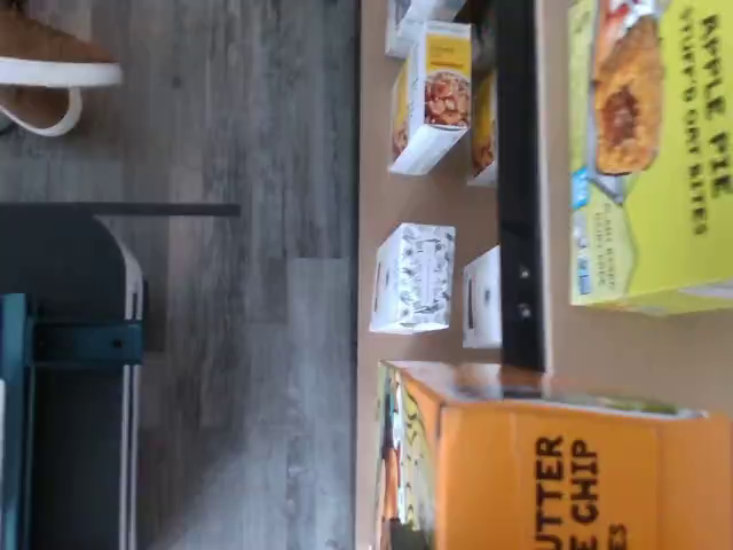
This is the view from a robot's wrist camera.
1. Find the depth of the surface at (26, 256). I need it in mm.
677
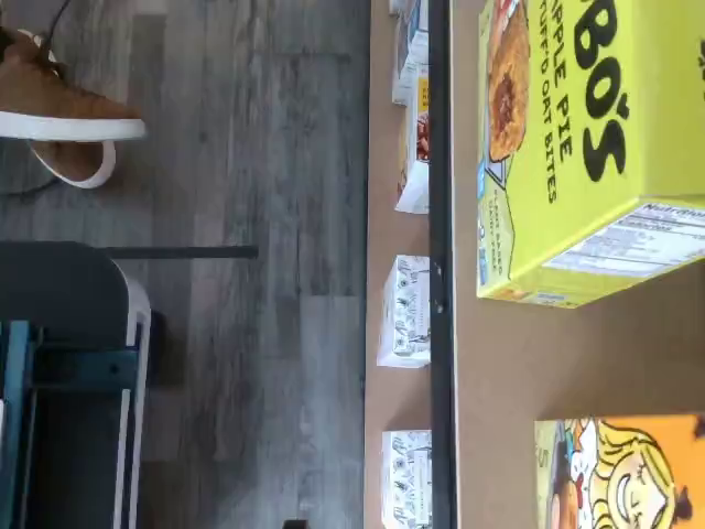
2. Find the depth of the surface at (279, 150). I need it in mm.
1095
